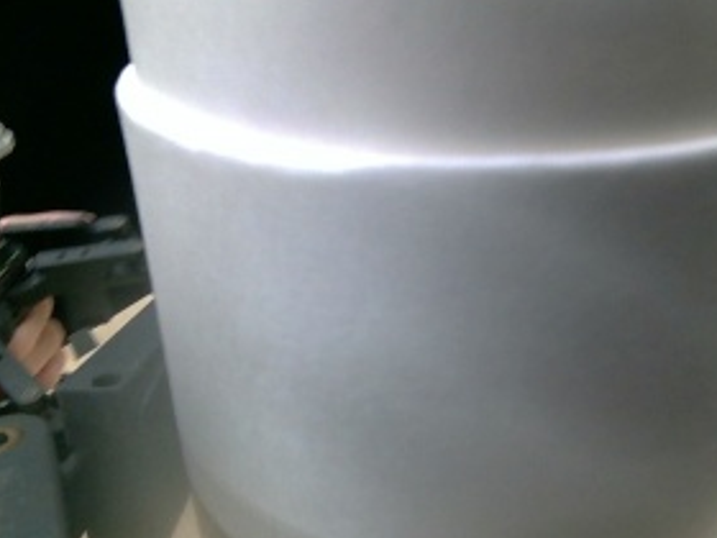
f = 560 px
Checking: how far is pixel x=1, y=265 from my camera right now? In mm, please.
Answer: Approx. 248mm.
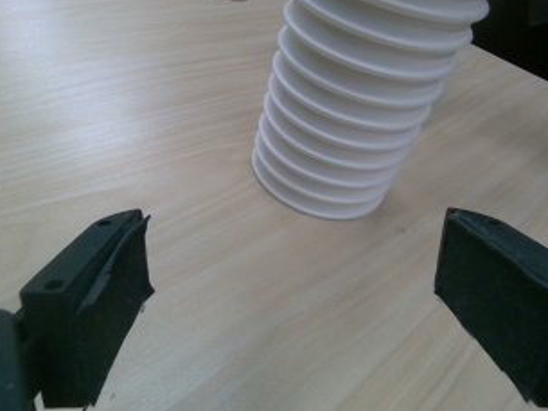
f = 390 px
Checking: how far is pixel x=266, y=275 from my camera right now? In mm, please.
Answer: Approx. 191mm.
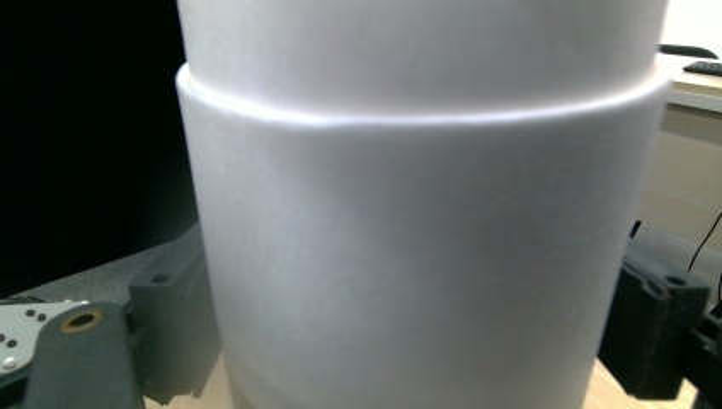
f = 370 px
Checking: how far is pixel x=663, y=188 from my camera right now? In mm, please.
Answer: Approx. 1363mm.
